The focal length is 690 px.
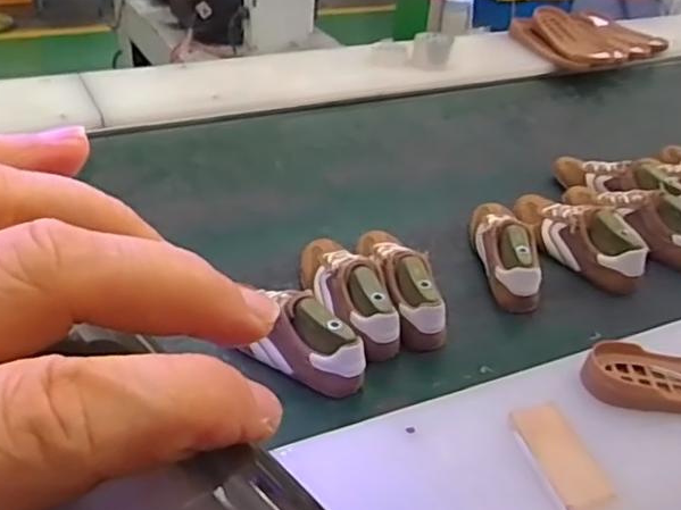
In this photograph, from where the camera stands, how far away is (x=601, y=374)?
2.460ft

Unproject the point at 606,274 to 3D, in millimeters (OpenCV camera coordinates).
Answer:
(386, 29, 1022)

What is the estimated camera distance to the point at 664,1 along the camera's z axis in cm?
236.3

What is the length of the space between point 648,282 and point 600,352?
11.55 inches

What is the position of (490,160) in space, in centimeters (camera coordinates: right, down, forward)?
(30.2, -19.0, 142.1)

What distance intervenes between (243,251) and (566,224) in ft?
1.608

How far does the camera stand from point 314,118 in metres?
1.482

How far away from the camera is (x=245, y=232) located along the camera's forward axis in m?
1.099

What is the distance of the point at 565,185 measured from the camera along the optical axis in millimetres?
1292

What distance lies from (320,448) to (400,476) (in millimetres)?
85

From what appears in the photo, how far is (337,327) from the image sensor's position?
2.589 ft

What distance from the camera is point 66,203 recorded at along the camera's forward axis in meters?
0.131

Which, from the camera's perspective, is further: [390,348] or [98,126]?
[98,126]

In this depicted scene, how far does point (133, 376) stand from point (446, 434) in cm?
64.4

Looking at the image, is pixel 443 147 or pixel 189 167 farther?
pixel 443 147

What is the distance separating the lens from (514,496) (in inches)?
25.53

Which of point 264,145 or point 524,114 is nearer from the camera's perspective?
point 264,145

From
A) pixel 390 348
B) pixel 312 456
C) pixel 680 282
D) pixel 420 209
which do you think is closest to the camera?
pixel 312 456

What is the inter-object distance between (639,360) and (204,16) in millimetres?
1418

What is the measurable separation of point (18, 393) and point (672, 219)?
113.1 cm

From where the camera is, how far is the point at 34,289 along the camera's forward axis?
4.33 inches

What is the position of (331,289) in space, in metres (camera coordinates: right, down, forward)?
(-0.012, 0.045, 0.910)

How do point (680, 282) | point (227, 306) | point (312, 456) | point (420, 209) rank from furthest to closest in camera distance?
1. point (420, 209)
2. point (680, 282)
3. point (312, 456)
4. point (227, 306)
